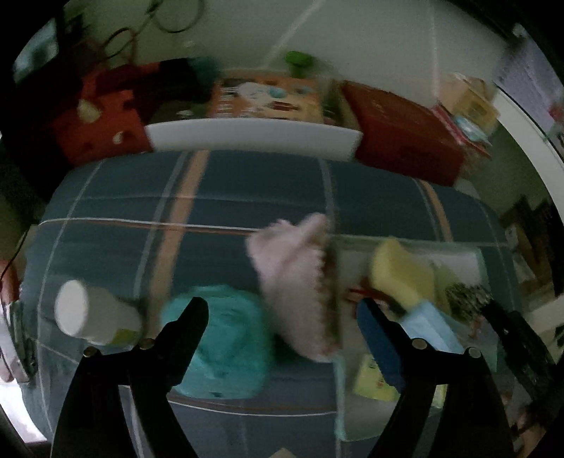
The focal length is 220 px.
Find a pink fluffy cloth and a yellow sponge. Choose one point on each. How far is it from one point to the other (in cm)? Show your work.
Pink fluffy cloth: pixel (286, 253), depth ≈ 20.7 cm
Yellow sponge: pixel (400, 276), depth ≈ 19.7 cm
Gap across the image ≈ 11.9 cm
Depth gap = 20.7 - 19.7 = 1.0 cm
Straight-line distance = sqrt(gap across the image^2 + depth gap^2) = sqrt(11.9^2 + 1.0^2) = 11.9 cm
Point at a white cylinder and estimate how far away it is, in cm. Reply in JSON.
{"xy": [116, 320], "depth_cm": 15.1}
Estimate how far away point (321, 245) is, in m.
0.232
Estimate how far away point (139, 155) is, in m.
0.322
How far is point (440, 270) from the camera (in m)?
0.270
